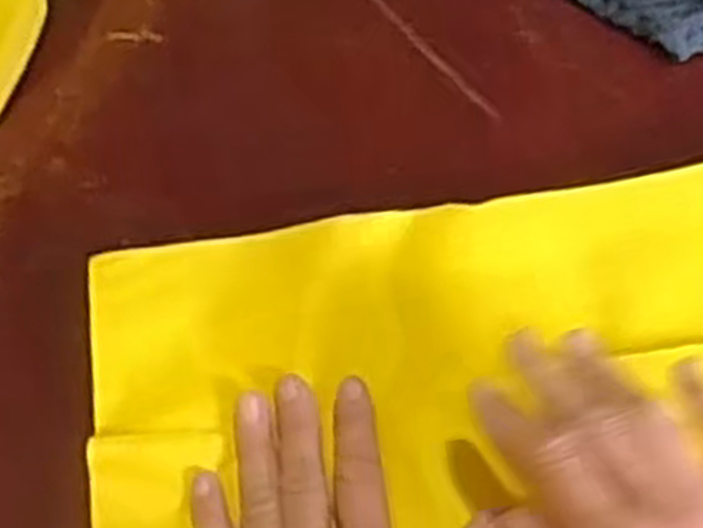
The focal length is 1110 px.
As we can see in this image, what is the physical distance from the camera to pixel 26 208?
0.617 meters

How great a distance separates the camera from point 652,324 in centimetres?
50.7

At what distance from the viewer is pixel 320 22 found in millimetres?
661

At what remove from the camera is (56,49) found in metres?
0.669

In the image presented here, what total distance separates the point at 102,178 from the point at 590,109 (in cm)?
26.4

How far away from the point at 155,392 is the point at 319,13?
0.849 ft

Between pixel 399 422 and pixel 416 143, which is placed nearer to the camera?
pixel 399 422

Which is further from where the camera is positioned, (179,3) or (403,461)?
(179,3)

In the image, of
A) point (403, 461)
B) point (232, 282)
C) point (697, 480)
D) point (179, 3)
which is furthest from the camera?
point (179, 3)

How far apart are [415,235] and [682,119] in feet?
0.574

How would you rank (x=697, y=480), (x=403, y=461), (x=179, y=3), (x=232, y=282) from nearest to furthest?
(x=697, y=480)
(x=403, y=461)
(x=232, y=282)
(x=179, y=3)

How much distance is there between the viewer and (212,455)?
1.635 ft

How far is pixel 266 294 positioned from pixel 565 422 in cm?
18.0

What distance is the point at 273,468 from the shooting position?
482 millimetres

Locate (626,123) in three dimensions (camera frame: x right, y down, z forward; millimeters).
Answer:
(151, -77, 603)

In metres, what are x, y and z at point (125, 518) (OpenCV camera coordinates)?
(-0.092, 0.106, 0.475)

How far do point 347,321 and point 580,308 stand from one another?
109 millimetres

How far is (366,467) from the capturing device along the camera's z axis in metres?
0.479

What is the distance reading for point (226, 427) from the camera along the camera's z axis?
508 mm

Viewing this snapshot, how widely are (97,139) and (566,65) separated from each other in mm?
258

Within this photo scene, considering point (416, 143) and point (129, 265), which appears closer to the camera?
point (129, 265)

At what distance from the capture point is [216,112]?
637 millimetres

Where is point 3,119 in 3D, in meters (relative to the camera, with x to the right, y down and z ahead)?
(-0.180, -0.074, 0.642)
